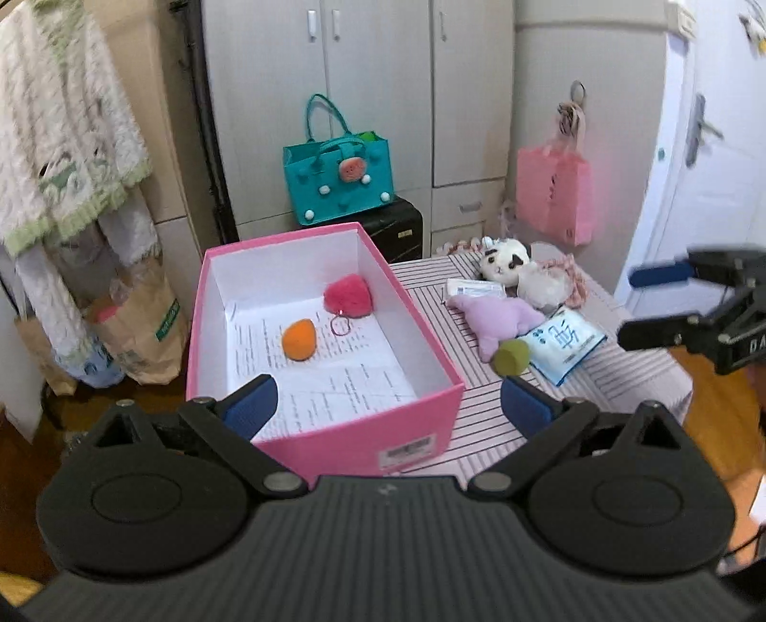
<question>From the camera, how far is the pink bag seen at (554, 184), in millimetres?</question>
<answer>1013 mm.</answer>
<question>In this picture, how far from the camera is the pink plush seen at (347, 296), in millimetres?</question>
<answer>462 mm.</answer>
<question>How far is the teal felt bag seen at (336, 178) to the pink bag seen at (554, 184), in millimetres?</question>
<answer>679 mm.</answer>
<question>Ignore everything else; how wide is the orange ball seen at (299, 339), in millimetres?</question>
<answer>40 mm.</answer>
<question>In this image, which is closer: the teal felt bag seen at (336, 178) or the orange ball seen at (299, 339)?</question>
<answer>The orange ball.</answer>
